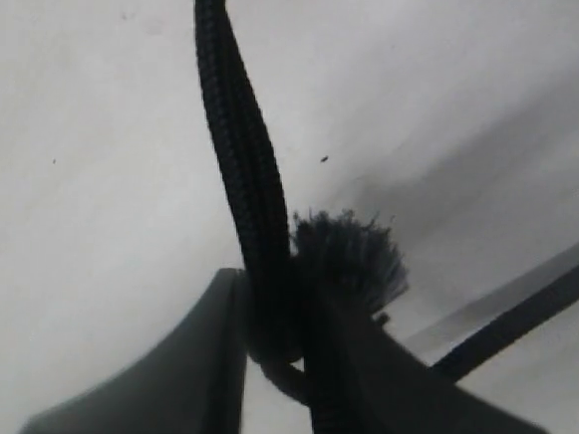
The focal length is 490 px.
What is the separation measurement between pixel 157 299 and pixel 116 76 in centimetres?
9.9

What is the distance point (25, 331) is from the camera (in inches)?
10.12

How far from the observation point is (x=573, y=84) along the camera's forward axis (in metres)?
0.146

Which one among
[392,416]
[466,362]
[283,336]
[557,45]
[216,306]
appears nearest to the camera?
[392,416]

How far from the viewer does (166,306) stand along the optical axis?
8.69 inches

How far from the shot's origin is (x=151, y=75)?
0.200 meters

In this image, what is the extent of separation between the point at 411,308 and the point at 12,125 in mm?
198

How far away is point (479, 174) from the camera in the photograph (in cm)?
16.1

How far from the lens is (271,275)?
0.116m

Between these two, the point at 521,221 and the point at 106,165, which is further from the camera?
the point at 106,165

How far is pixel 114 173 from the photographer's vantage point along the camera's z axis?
0.216 meters

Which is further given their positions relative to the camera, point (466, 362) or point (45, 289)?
point (45, 289)

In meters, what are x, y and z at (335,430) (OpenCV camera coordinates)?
(0.007, 0.032, 0.076)

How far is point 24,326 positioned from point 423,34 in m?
0.236

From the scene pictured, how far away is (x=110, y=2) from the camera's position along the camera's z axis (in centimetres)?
19.9

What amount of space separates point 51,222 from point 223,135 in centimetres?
16.3

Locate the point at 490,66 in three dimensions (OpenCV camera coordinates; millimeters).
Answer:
(63, -47, 153)
